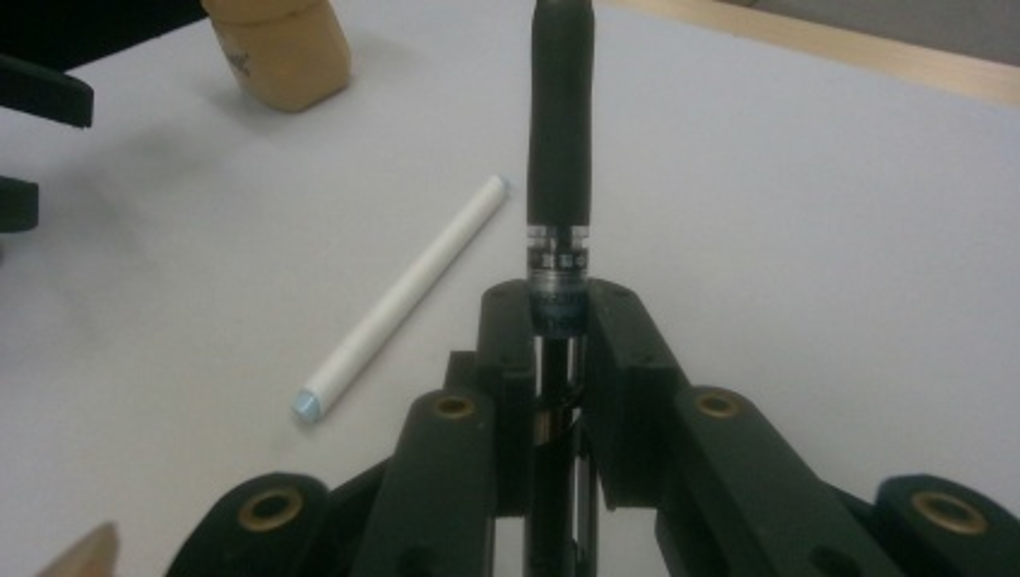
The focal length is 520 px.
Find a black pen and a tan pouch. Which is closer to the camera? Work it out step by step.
Black pen: at (559, 133), depth ~ 8.0 cm
Tan pouch: at (282, 39), depth ~ 30.3 cm
Compare the depths: 8.0 < 30.3
Answer: black pen
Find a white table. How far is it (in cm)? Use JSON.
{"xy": [821, 241], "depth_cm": 22.6}
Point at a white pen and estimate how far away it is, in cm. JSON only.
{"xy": [400, 294], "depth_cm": 21.8}
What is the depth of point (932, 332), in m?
0.19
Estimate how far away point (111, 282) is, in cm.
24.7
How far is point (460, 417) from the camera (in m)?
0.07
